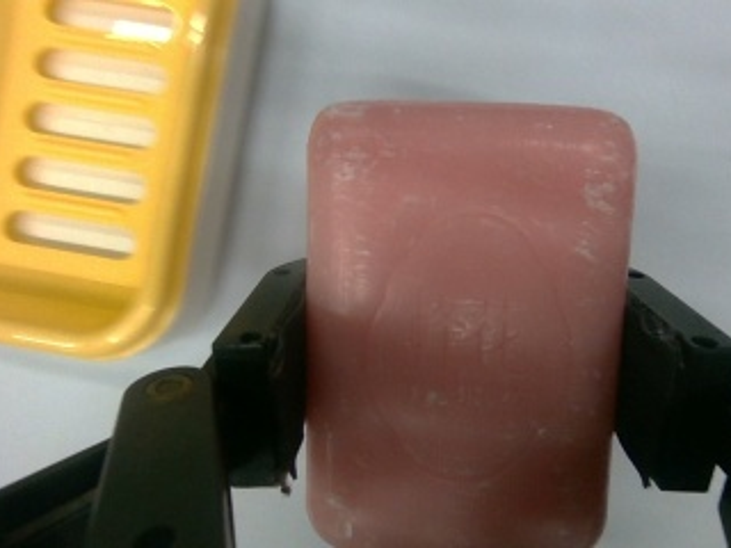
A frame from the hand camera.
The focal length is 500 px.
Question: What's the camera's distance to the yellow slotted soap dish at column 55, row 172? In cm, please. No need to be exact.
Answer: ~16 cm

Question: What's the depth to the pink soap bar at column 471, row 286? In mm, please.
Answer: ~67 mm

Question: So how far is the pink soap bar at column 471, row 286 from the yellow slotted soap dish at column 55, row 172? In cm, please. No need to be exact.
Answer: ~15 cm

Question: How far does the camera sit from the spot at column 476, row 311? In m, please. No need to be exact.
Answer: ~0.07 m

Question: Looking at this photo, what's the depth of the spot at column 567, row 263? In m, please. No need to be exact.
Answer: ~0.07 m

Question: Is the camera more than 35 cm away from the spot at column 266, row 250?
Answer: no

